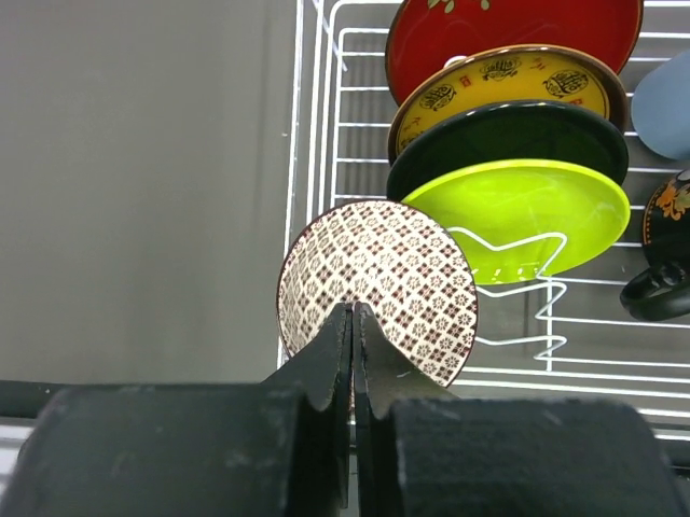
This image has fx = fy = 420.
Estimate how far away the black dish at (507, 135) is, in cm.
22.9
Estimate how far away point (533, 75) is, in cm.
24.8
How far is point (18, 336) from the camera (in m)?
0.37
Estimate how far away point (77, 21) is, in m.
0.38
